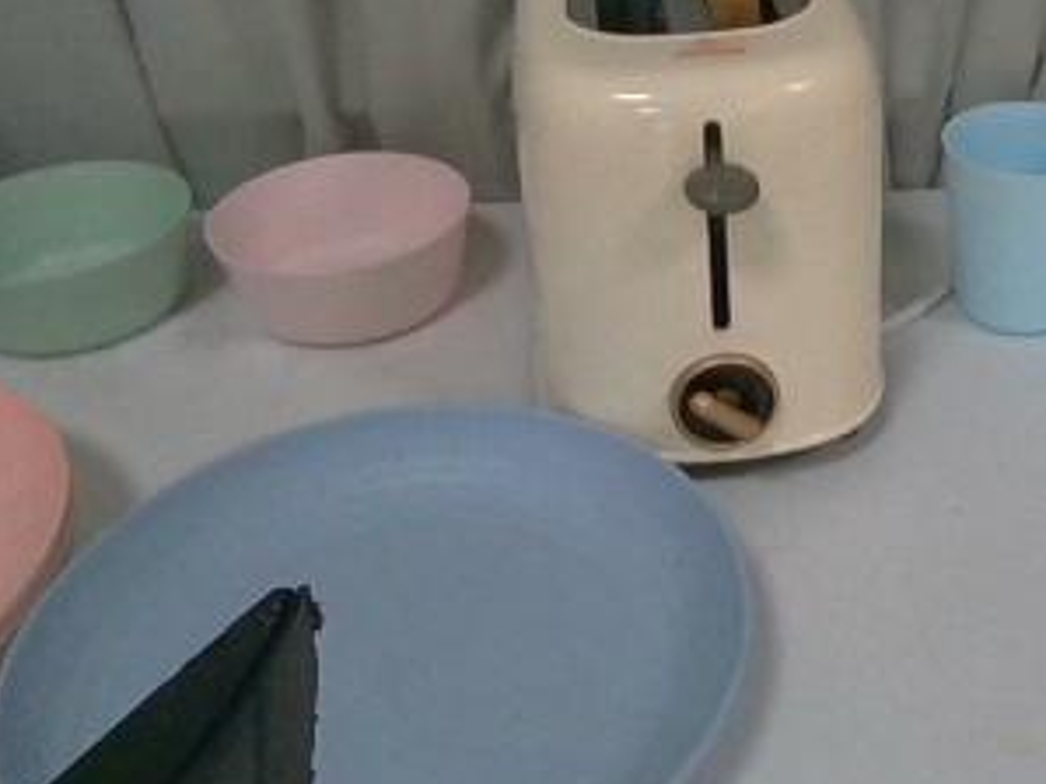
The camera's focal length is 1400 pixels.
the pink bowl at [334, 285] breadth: 12 cm
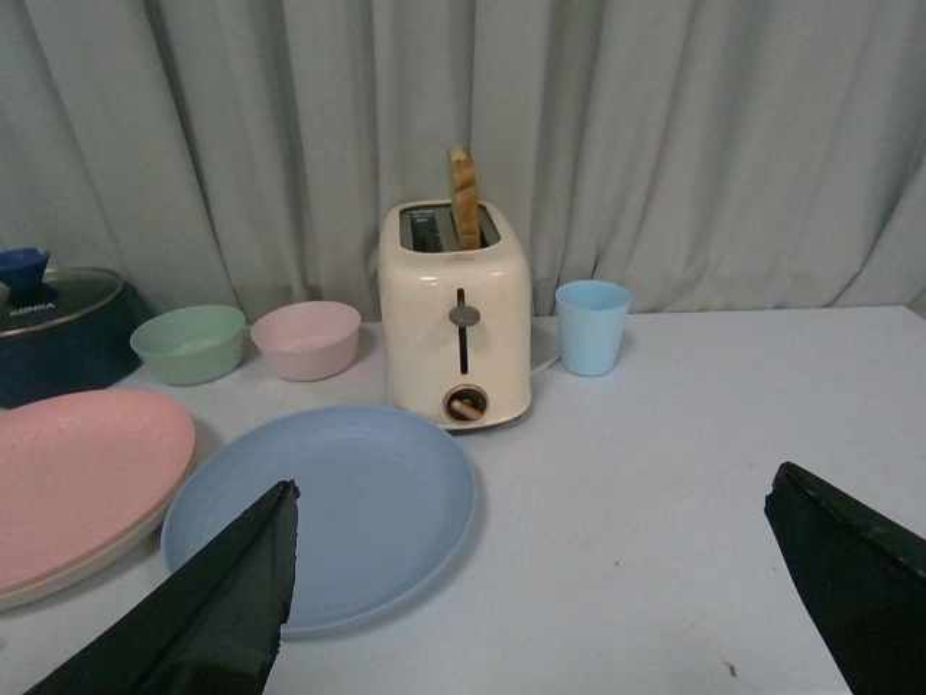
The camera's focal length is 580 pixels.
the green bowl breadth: 11 cm
